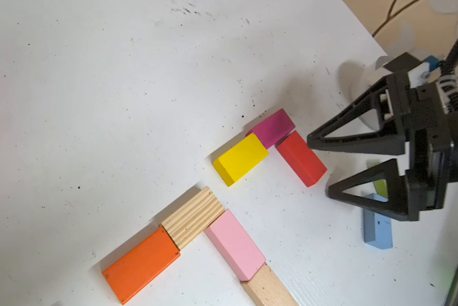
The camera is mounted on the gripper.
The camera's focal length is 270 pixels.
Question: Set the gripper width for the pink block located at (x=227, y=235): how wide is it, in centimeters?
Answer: Approx. 3.2 centimeters.

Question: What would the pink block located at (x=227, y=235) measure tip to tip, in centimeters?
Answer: Approx. 5.9 centimeters.

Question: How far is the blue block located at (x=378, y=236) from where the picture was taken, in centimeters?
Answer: Approx. 32.2 centimeters.

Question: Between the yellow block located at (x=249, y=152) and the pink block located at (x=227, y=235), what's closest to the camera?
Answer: The pink block.

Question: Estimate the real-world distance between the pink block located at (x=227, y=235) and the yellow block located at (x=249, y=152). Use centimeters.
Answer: Approx. 9.2 centimeters.

